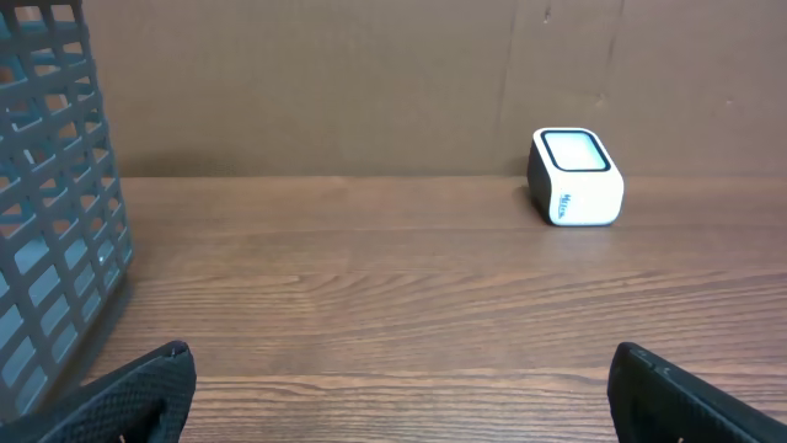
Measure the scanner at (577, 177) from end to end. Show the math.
Actual size ≈ 11.5 cm
Edge pixels: (526, 177), (622, 177)
Apparent size = 622 - 526 = 96 px
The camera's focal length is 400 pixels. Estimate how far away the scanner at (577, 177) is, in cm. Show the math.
Distance = focal length × actual size / apparent size = 400 × 11.5 / 96 = 47.9 cm
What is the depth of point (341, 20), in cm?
52.3
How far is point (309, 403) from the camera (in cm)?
27.6
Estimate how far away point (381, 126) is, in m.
0.592
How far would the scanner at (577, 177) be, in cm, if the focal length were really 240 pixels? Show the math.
Distance = focal length × actual size / apparent size = 240 × 11.5 / 96 = 28.8 cm
